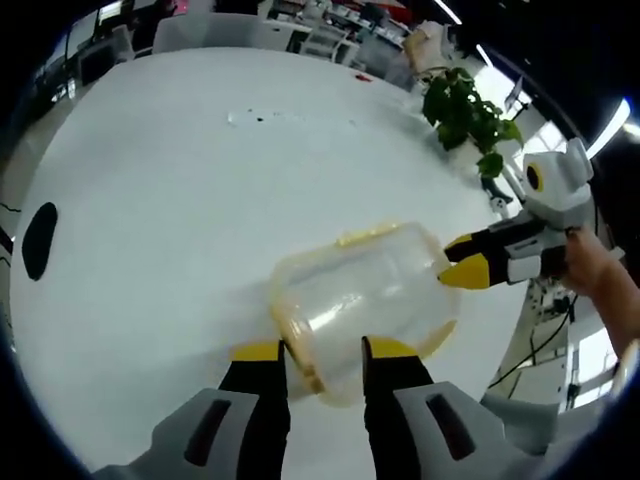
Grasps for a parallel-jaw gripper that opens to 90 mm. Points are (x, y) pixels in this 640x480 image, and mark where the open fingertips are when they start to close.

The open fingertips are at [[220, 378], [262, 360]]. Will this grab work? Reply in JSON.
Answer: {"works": false, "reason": "misses"}

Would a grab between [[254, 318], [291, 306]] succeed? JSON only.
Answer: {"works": true}

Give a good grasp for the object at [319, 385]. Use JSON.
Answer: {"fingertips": [[268, 358], [308, 339]]}

